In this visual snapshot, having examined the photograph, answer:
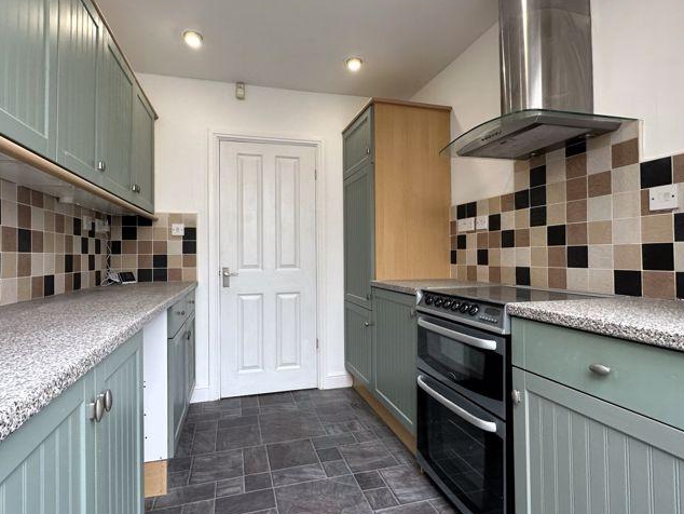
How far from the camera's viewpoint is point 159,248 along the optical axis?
2674 millimetres

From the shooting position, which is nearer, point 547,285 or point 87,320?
point 87,320

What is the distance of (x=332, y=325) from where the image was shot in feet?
10.0

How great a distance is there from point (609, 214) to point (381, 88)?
2016mm

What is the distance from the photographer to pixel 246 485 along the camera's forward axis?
68.8 inches

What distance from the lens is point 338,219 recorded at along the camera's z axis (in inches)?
120

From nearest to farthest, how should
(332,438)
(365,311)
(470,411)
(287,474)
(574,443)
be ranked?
(574,443)
(470,411)
(287,474)
(332,438)
(365,311)

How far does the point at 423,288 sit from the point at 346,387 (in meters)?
1.55

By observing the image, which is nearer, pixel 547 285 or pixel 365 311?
pixel 547 285

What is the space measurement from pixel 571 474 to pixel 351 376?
212 cm

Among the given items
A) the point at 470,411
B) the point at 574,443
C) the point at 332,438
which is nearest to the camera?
the point at 574,443

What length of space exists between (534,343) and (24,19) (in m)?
1.81

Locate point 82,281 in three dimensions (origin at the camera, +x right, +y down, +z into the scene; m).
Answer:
(-1.59, 0.15, 2.15)

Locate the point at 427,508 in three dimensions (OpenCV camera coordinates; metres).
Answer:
(0.37, 1.09, 1.64)

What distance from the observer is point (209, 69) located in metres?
2.59

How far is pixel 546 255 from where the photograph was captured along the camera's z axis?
189 centimetres

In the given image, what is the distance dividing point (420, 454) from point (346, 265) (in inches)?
58.4

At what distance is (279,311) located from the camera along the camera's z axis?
2961 mm

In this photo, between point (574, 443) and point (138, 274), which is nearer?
point (574, 443)

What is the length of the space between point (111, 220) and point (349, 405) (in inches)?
86.7

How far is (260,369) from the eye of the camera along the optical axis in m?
2.91

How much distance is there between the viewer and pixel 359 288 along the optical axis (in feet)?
8.79

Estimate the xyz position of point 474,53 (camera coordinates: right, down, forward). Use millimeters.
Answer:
(852, -1322, 2364)
